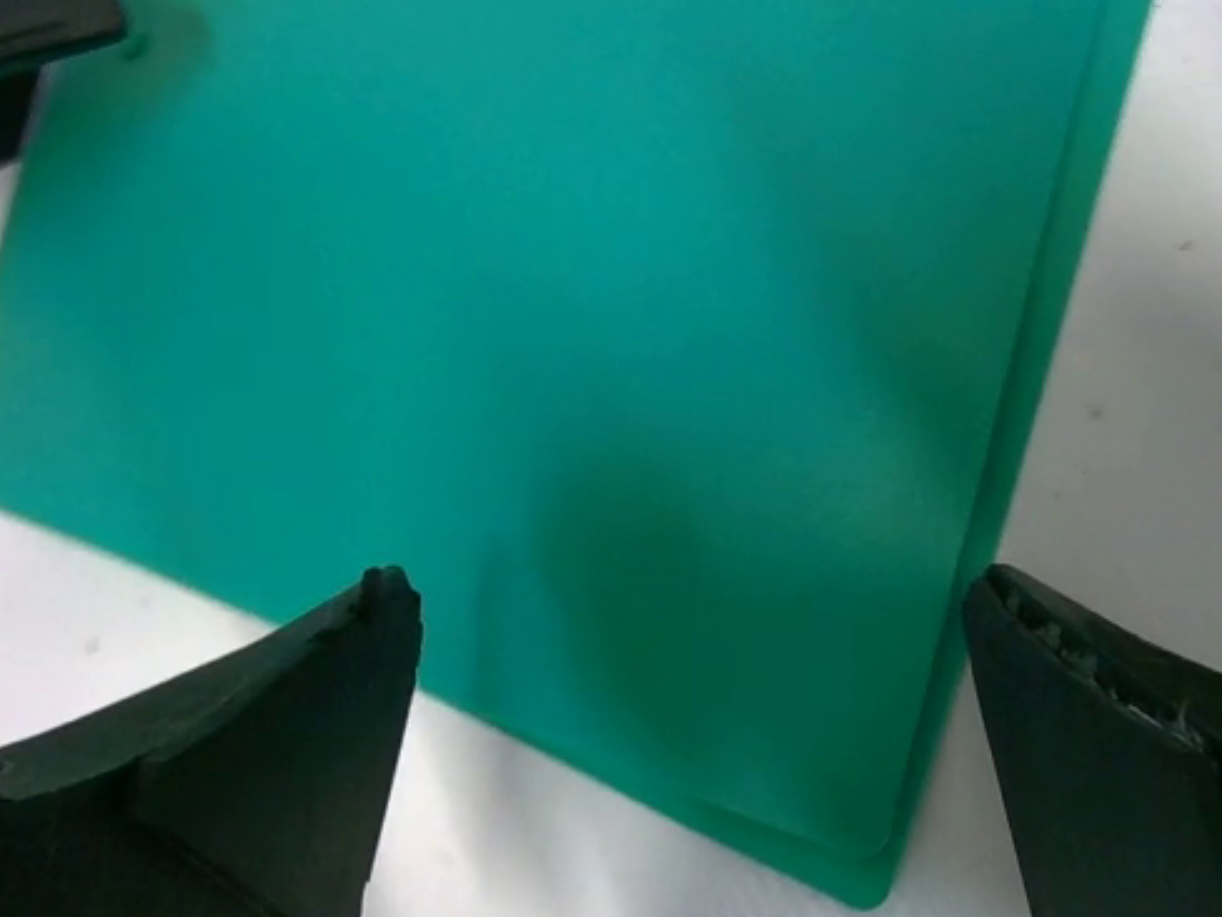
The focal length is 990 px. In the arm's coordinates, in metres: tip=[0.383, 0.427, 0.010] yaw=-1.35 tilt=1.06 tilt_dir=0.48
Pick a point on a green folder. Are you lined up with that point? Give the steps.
Green folder: pixel (559, 224)
Spot straight below the gripper: (730, 592)
Gap right in the image ≈ -0.031 m
Gap up in the image ≈ 0.067 m
Image right, in the arm's axes = (cos(yaw), sin(yaw)) = (cos(-1.35), sin(-1.35)) = (0.219, -0.976)
Image up, in the arm's axes = (-sin(yaw), cos(yaw)) = (0.976, 0.219)
Move = gap right × image right + gap up × image up = -0.031 × (0.219, -0.976) + 0.067 × (0.976, 0.219) = (0.059, 0.045) m
Goal = tip + move = (0.383, 0.427) + (0.059, 0.045) = (0.442, 0.472) m
Distance to move = √(0.059² + 0.045²) = 0.074 m
Lined up (within 0.02 m)? 0.074 ≥ 0.02, so no
